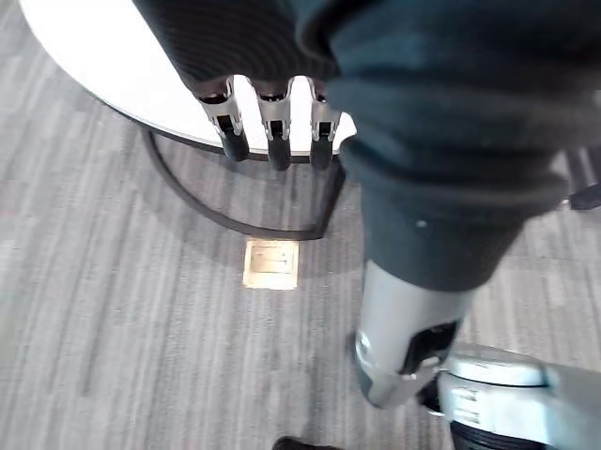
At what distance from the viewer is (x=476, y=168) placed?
6.4cm

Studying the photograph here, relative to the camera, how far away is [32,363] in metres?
0.602

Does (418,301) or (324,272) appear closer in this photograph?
(418,301)

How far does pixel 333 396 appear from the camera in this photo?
0.608 meters

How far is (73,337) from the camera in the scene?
2.030ft

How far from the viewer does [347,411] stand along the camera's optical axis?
60.1 cm

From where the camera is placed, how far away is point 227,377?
0.610 metres

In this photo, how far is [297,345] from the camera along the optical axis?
63.1 centimetres

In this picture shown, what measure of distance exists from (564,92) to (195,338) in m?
0.695

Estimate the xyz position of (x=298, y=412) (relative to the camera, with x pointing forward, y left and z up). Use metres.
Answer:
(0.597, 0.021, -0.374)

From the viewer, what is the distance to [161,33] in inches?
3.00

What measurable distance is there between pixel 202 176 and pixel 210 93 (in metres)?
0.659

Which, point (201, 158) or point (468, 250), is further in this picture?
point (201, 158)

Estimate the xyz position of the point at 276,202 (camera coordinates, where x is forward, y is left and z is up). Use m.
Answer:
(0.712, 0.080, 0.077)

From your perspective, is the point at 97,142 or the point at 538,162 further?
the point at 97,142

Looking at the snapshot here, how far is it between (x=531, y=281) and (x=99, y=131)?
1.162 m

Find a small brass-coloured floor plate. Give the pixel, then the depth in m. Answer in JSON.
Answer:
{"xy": [270, 262], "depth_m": 0.674}
